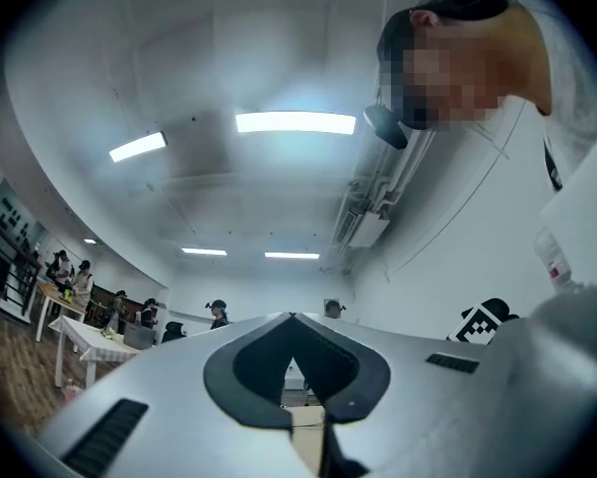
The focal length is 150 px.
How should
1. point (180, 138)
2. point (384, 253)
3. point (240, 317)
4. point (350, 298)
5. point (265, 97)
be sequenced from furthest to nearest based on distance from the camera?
point (350, 298), point (240, 317), point (384, 253), point (180, 138), point (265, 97)

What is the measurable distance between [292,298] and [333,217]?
256.5 cm

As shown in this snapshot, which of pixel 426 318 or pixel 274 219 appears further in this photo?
pixel 274 219

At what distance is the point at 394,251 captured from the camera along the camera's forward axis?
8.536 feet

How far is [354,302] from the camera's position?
13.832ft

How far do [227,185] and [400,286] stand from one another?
11.729 feet

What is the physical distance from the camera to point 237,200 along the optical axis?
9.466ft

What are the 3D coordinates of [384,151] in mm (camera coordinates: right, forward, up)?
(1232, 1848, 1249)

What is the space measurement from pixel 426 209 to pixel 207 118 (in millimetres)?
3504

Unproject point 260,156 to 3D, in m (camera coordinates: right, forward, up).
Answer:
(-0.627, 2.302, 1.362)

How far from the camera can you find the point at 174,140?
1887 mm

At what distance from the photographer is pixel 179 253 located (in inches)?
170.80

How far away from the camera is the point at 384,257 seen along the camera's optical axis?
9.599 ft

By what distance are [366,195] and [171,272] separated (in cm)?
575.7

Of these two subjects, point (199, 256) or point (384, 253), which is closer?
point (384, 253)

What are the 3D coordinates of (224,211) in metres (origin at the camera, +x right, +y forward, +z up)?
(-1.604, 3.110, 0.598)

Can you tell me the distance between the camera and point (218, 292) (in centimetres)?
409.0

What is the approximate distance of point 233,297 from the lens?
4.073 meters

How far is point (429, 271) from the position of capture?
68.23 inches

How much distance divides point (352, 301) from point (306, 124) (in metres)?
4.560

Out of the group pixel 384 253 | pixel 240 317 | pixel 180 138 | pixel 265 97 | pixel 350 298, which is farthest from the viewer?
pixel 350 298

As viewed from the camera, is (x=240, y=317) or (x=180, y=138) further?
(x=240, y=317)

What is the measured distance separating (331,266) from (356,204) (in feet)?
7.913
